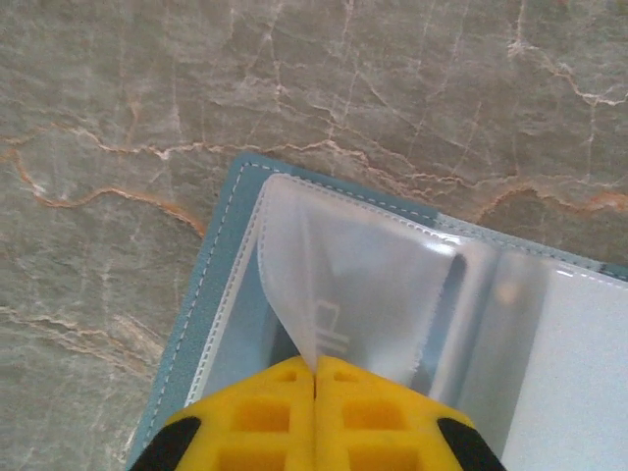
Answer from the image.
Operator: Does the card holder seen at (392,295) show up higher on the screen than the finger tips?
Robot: yes
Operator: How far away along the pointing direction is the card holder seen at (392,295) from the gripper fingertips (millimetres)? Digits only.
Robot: 15
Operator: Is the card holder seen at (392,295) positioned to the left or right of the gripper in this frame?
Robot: right
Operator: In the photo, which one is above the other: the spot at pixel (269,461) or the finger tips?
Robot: the finger tips
